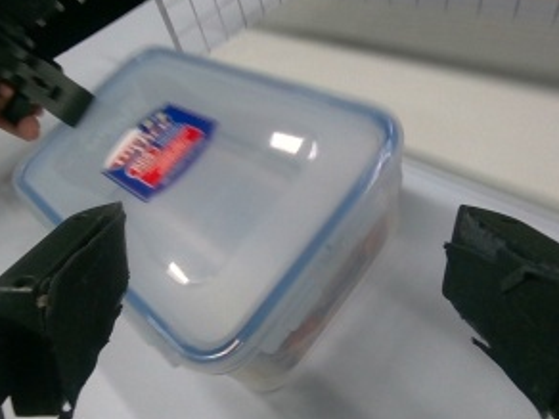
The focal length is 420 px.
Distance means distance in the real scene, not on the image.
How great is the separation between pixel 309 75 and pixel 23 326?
297 mm

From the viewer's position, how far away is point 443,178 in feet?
0.81

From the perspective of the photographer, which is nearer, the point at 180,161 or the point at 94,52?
the point at 180,161

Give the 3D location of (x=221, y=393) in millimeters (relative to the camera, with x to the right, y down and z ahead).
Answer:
(-27, 84, 189)

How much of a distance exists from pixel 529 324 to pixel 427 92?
9.14 inches

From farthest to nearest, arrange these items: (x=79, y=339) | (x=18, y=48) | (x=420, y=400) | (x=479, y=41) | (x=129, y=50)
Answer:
1. (x=129, y=50)
2. (x=479, y=41)
3. (x=18, y=48)
4. (x=420, y=400)
5. (x=79, y=339)

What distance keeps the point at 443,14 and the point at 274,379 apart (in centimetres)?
30.7

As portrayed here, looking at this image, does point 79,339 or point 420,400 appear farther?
point 420,400

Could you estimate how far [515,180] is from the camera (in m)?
0.22

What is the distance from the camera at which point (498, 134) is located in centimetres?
24.2

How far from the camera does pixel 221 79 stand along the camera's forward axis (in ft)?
0.73

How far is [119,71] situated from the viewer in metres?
0.25

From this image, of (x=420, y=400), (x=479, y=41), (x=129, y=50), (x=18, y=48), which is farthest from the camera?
(x=129, y=50)

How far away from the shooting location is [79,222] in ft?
0.26

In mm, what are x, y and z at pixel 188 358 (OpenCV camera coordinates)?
(-30, 49, 135)

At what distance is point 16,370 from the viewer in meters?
0.06

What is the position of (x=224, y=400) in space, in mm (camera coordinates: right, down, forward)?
(-25, 87, 187)

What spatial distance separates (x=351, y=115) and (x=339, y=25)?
212 mm

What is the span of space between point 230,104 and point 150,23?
363mm

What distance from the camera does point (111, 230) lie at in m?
0.08

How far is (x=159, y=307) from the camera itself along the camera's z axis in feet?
0.49

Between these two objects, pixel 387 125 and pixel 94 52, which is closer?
pixel 387 125

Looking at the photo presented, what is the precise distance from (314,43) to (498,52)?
0.14 metres
